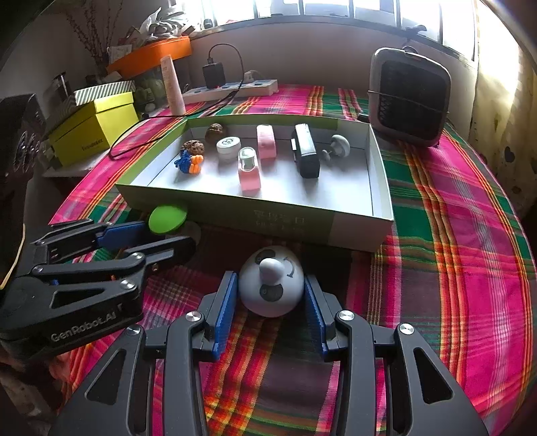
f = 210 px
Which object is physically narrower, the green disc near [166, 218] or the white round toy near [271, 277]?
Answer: The green disc.
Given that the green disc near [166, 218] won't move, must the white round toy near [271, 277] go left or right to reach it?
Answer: Left.
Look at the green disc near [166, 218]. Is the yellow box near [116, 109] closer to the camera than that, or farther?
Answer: Farther.
